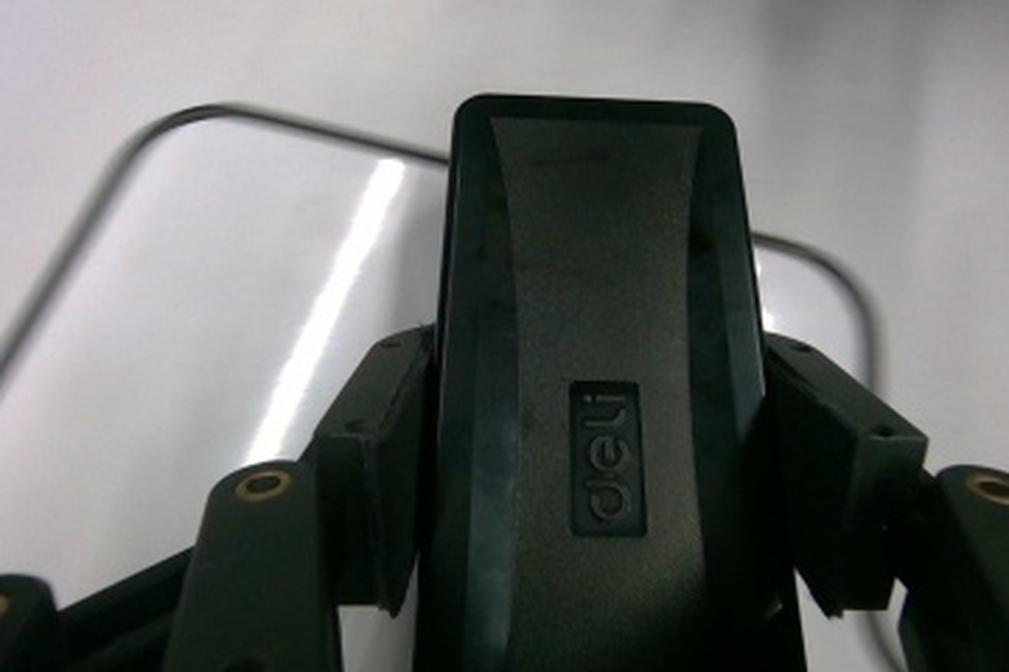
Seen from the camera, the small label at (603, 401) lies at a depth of 8 centimeters.
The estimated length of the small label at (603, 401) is 2 centimeters.
